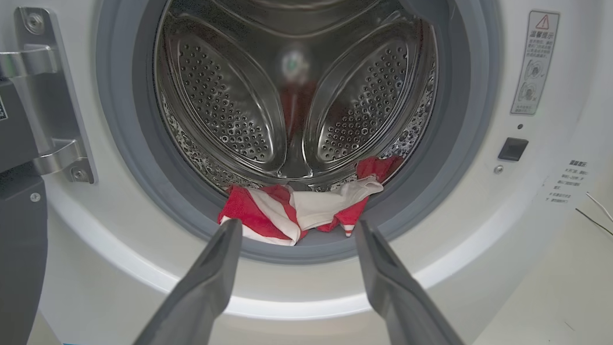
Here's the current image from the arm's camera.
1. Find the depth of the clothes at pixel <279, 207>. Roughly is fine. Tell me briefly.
Approximately 33 cm.
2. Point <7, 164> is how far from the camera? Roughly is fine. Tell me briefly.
Estimated at 18 cm.
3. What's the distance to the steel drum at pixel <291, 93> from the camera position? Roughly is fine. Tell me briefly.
It's roughly 56 cm from the lens.
